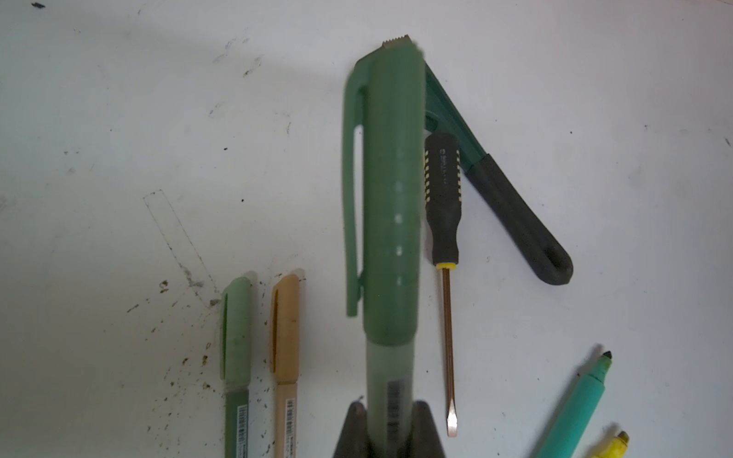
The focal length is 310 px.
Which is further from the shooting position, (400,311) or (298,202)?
(298,202)

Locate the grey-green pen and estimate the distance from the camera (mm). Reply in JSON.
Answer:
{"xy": [236, 447], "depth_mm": 161}

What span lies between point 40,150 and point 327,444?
25.0 cm

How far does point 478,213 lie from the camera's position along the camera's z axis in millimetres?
233

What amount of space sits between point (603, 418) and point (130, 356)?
0.972 feet

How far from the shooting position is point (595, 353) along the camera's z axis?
0.204 meters

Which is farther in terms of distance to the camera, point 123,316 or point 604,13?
point 604,13

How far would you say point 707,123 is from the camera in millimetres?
295

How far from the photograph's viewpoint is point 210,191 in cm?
21.8

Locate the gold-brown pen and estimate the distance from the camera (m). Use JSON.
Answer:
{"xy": [285, 447], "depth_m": 0.164}

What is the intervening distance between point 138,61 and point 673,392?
452 millimetres

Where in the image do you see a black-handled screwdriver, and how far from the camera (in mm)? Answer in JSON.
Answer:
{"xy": [444, 199], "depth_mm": 206}

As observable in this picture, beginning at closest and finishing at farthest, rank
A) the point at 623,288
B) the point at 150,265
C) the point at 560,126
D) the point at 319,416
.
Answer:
the point at 319,416, the point at 150,265, the point at 623,288, the point at 560,126

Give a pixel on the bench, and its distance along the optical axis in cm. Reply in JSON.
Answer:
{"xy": [91, 137], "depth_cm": 22.4}

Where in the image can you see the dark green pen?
[389, 376]

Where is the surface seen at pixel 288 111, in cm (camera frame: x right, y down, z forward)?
(-5.8, -8.3, 24.6)

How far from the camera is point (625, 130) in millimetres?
279

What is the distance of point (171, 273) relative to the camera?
19.8cm

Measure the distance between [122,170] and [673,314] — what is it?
41.3 centimetres

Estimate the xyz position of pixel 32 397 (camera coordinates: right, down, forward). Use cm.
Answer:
(-17.3, 8.3, 17.1)

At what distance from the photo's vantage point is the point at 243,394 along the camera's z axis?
171mm

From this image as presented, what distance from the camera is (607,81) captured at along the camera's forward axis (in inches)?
11.80

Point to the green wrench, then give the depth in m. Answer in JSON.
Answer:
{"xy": [517, 209], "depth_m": 0.219}
